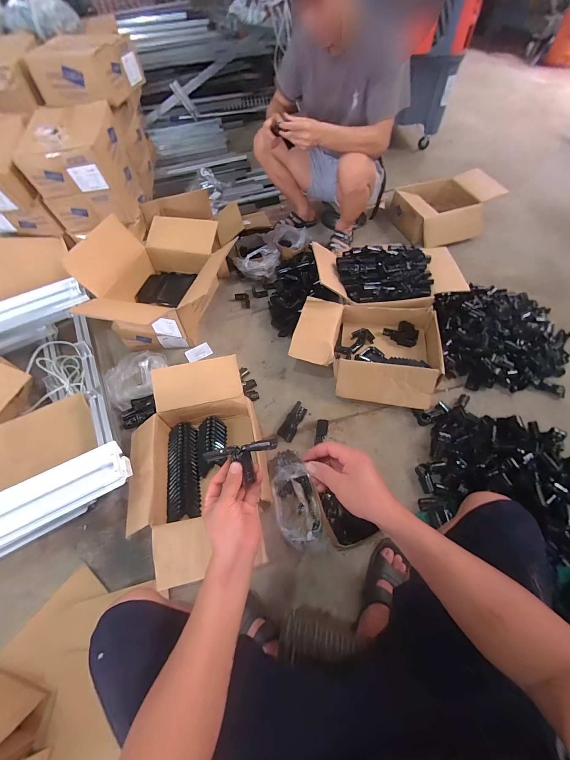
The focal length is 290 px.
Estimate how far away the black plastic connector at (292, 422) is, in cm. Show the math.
Opposite edges: (303, 406), (282, 439)
Physical size ≈ 12.8 cm
Apparent size = sqrt((303 - 282)^2 + (439 - 406)^2) = 39 px
Distance from the camera = focal length * physical size / apparent size = 290 * 12.8 / 39 = 95.2 cm
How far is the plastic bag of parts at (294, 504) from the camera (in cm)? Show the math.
Opposite edges: (279, 451), (306, 545)
Physical size ≈ 28.5 cm
Apparent size = sqrt((306 - 279)^2 + (545 - 451)^2) = 98 px
Distance from the camera = focal length * physical size / apparent size = 290 * 28.5 / 98 = 84.3 cm
